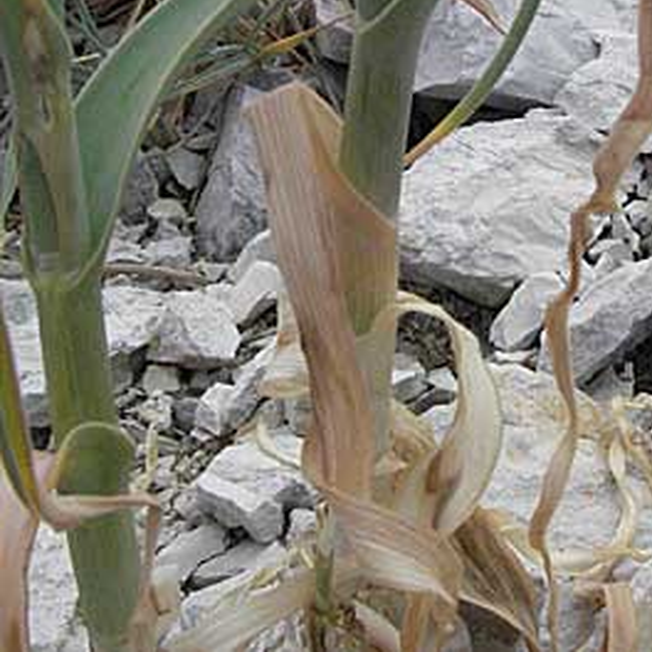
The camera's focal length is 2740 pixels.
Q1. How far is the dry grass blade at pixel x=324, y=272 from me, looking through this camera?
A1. The camera is 0.660 m from the dry grass blade at pixel x=324, y=272.

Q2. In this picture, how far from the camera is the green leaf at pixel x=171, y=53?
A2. 0.663 m.

